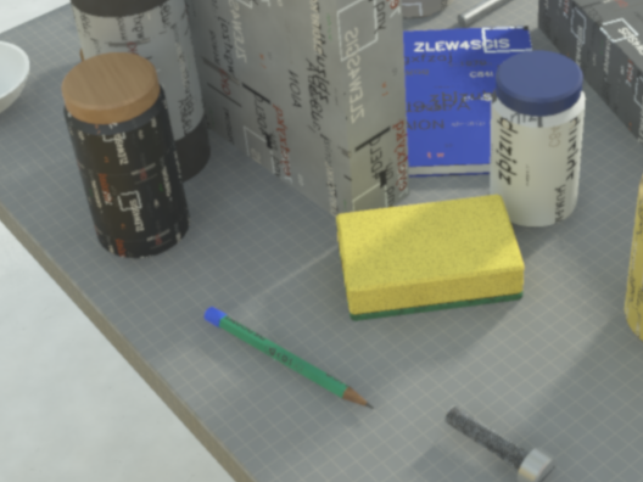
Give me the range from the camera to the jar seen at [537, 136]. Give it in inches. 31.4
What's the camera depth reading for the sponge seen at [429, 257]? Give it in inches. 31.7
Along the viewing direction, how far away is pixel [616, 180]? Give it in inches. 35.0
